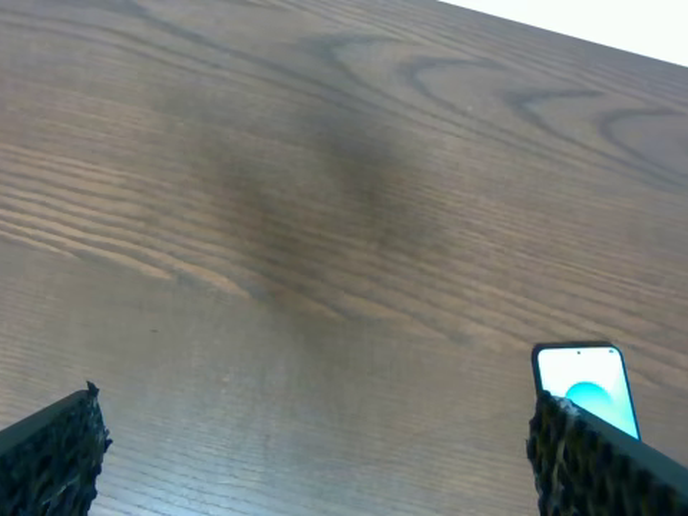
Input: Pixel (542,280) is how far from the camera (metres)? Tell me briefly.
Output: 0.407 meters or so.
Input: Please report the distance between the lens and pixel (417,316). I need it in metres. Tell me briefly.
Output: Close to 0.379 meters.
Input: Measure how much further back pixel (588,82) is relative to pixel (310,410). I need it in metres. Tell me briefly.
Output: About 0.144 meters.
Input: How far back from the lens is pixel (126,166) (metres)? Tell me briefly.
Output: Roughly 0.379 meters.
Input: Are the camera and pixel (37,48) less than 0.24 meters apart? Reply YES or NO.
Output: NO
Input: At what distance from the camera does pixel (637,250) appear (metres)? Answer in a sentence.
Output: Pixel (637,250) sits about 0.433 meters away.
